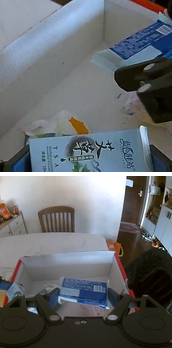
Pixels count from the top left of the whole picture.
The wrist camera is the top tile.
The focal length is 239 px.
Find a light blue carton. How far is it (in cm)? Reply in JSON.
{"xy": [89, 163], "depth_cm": 11.4}
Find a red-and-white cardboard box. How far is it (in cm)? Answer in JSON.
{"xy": [16, 59], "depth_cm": 23.9}
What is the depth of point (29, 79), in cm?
26.9
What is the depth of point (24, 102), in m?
0.280
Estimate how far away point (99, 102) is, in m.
0.301
